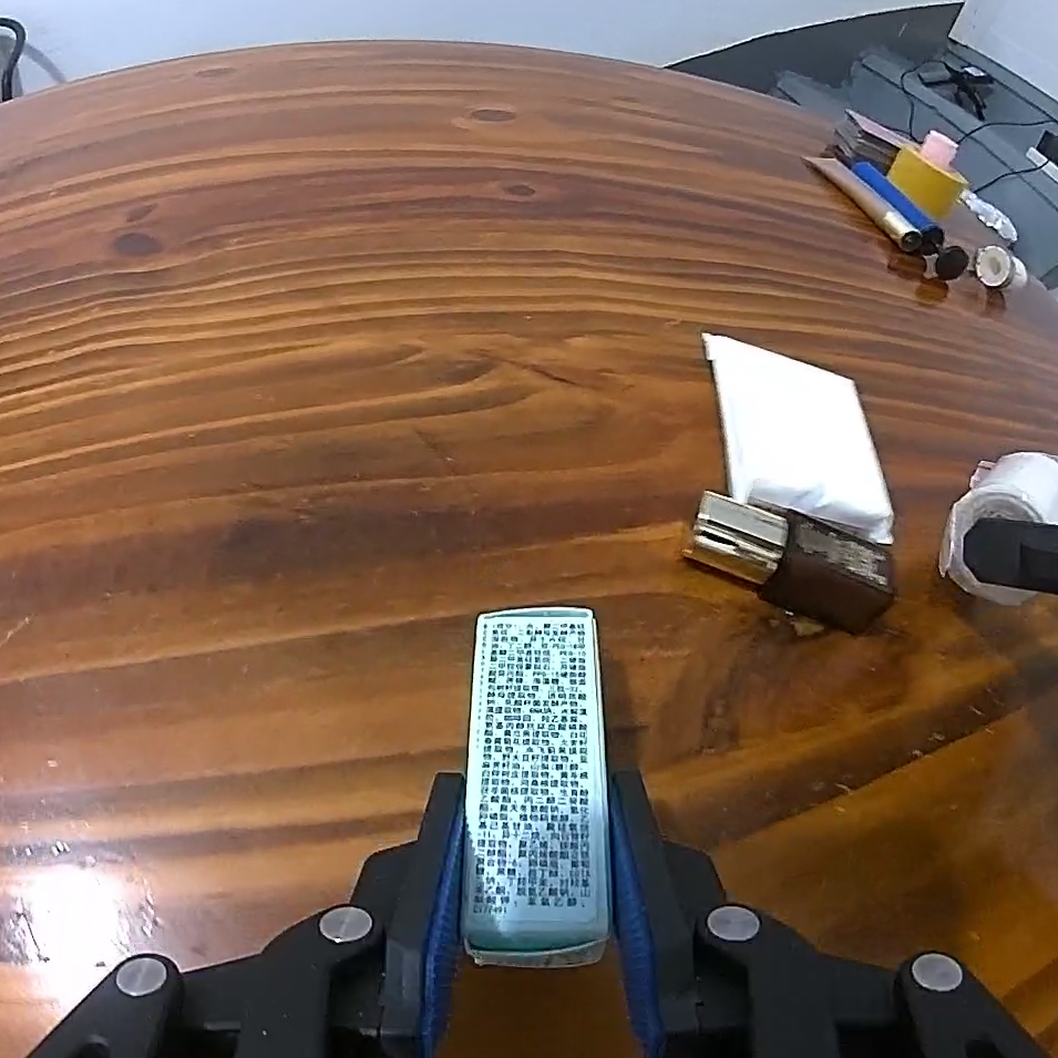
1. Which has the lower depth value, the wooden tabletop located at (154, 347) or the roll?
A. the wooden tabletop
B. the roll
B
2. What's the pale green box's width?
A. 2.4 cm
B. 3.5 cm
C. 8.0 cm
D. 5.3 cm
A
